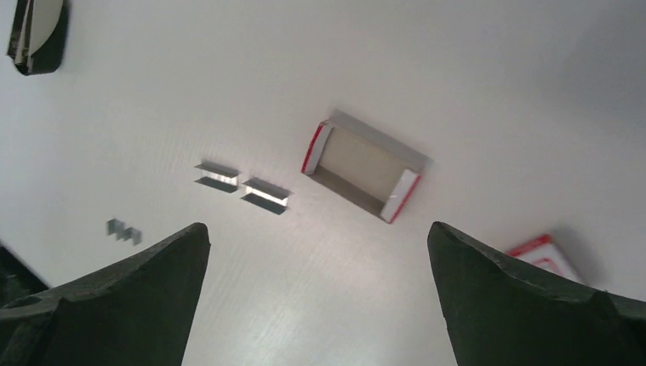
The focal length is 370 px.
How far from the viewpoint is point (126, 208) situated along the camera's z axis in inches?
13.26

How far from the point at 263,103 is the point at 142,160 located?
0.13 m

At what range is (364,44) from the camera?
21.2 centimetres

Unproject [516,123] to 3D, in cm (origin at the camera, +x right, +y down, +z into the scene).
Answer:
(10.1, -3.1, 19.2)

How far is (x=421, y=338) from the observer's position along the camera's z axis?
0.25m

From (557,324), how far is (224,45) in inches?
9.60

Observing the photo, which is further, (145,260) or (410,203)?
(410,203)

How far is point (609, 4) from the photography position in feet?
0.54

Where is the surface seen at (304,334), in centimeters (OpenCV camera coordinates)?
(-1.5, 12.2, 29.2)

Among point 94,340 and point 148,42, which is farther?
point 148,42

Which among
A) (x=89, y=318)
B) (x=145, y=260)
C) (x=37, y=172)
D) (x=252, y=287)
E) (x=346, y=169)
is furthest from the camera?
(x=37, y=172)

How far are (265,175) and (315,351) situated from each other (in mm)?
147

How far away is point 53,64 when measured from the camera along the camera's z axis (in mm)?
311

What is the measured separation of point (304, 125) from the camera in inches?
9.48

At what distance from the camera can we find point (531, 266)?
98 millimetres

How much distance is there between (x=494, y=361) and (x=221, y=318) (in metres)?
0.28

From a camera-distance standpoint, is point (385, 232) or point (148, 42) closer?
point (385, 232)

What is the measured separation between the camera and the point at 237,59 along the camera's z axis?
24.8 cm

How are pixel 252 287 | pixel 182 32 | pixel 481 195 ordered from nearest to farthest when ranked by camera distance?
pixel 481 195 < pixel 182 32 < pixel 252 287

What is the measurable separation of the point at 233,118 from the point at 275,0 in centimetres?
8.3

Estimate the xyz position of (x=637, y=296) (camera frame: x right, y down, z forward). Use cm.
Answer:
(16.6, 6.0, 19.0)

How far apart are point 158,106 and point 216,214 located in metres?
0.10

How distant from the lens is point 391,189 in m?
0.23
